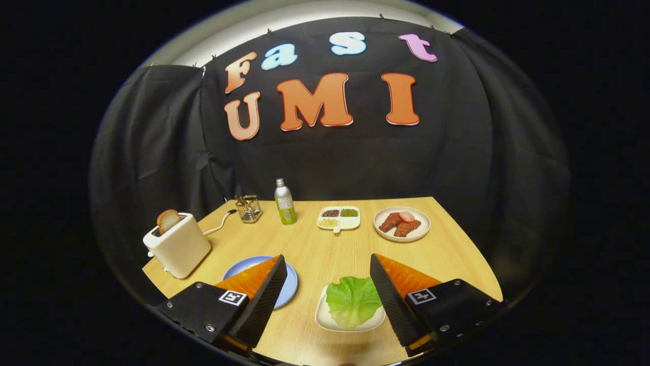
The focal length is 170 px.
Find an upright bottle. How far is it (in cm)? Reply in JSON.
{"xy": [285, 202], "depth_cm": 61.1}
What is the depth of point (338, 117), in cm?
73.0
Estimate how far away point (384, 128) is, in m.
0.704
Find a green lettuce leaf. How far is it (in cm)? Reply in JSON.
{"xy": [352, 301], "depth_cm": 27.8}
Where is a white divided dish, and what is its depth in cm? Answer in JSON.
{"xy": [338, 218], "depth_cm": 64.8}
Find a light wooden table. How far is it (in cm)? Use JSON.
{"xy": [315, 254], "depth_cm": 47.5}
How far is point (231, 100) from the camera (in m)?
0.801
